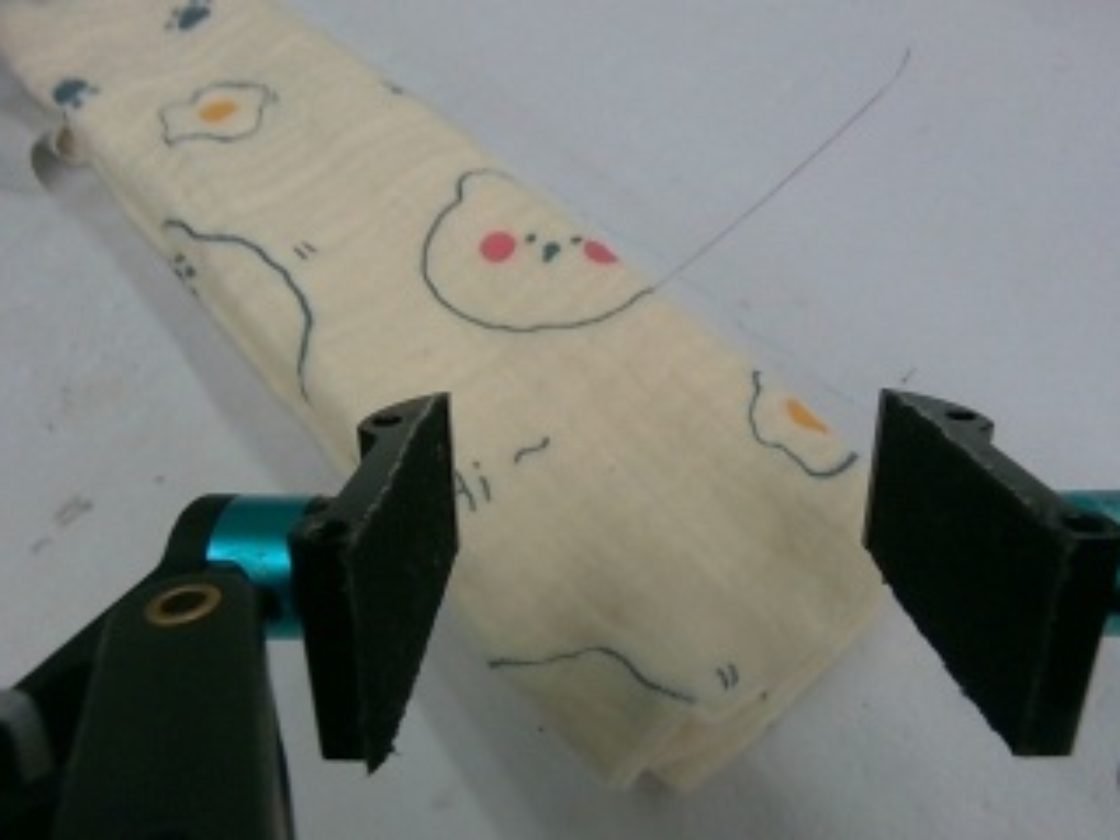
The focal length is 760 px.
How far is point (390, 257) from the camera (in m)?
0.163
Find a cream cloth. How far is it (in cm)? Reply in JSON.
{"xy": [663, 586], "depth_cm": 12.1}
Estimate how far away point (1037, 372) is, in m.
0.151
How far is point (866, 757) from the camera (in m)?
0.124
